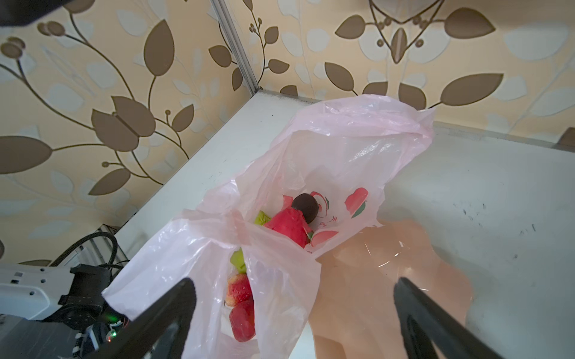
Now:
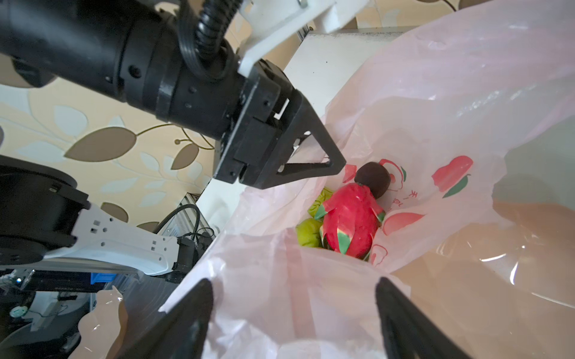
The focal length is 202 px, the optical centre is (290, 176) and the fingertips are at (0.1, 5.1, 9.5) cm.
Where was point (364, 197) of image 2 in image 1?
[298, 218]
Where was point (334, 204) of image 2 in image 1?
[273, 224]
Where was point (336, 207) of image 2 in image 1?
[275, 226]
